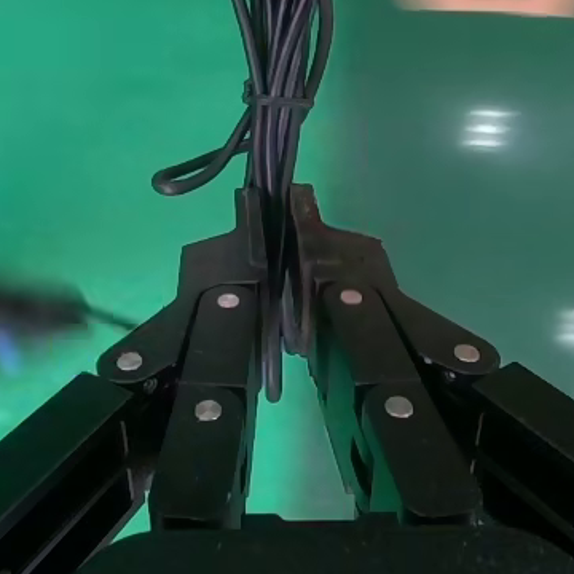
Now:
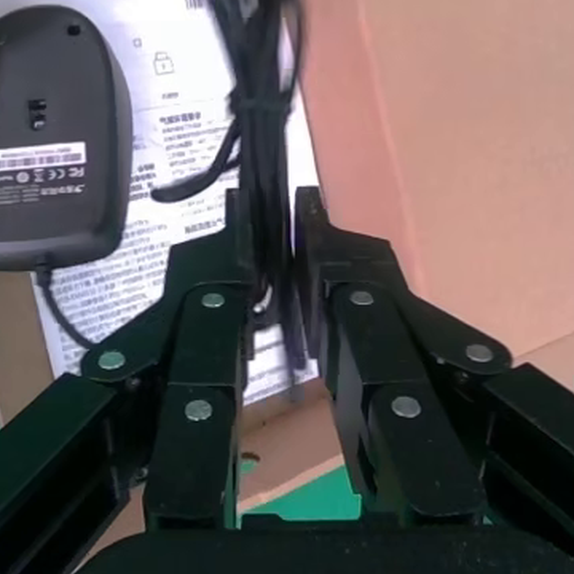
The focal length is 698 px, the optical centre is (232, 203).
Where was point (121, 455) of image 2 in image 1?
on the gripper
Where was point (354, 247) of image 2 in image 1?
on the gripper
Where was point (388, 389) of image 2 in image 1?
on the gripper
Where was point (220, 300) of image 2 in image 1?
on the gripper
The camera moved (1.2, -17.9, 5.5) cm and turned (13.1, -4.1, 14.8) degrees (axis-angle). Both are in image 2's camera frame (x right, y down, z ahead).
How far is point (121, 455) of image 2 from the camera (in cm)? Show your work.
Same point in image 1: it moves with the camera, so can't triangulate
Depth by eye ≈ 9.6 cm
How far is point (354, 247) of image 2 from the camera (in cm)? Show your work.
Same point in image 1: it moves with the camera, so can't triangulate
Depth by eye ≈ 13.1 cm
